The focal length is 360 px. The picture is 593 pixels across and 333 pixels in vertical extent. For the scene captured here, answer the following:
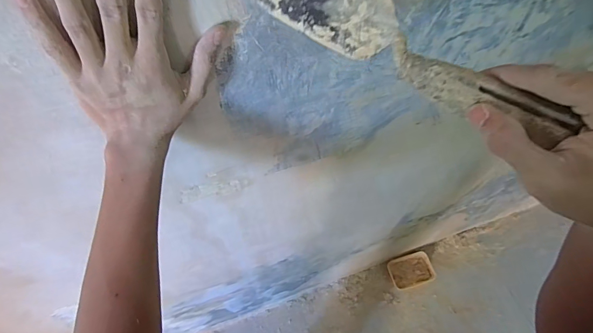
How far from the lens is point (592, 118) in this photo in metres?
0.19

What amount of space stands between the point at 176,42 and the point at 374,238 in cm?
92.2

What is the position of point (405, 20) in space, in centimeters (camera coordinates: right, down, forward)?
(11.1, -15.0, 37.1)

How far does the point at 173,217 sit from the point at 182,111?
0.26 m

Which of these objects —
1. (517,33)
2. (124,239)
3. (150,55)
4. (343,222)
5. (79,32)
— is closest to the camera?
(79,32)

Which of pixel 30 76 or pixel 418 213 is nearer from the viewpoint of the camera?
pixel 30 76

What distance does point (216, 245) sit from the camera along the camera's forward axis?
71.2cm

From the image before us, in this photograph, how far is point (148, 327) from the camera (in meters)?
0.33

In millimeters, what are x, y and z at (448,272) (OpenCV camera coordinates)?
(619, 432, 1476)

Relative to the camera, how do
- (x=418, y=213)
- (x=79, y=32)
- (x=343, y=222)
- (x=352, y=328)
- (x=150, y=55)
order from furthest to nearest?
(x=352, y=328), (x=418, y=213), (x=343, y=222), (x=150, y=55), (x=79, y=32)

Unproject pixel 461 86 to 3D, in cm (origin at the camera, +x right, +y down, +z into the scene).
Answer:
(10.3, -5.0, 22.7)

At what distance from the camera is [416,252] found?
147.0 cm

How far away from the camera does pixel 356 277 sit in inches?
57.94

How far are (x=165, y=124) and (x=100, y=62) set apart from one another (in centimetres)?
7.3

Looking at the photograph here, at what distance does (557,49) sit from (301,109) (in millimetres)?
390

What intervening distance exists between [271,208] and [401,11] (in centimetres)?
40.6

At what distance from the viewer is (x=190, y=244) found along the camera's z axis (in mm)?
643

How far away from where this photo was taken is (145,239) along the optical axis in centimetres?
33.4

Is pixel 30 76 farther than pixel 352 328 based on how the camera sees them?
No

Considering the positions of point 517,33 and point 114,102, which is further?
point 517,33

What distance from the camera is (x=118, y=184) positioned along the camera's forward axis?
0.32 meters

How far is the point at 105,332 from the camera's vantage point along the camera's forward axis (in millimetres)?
309

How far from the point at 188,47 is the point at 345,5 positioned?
0.14 m
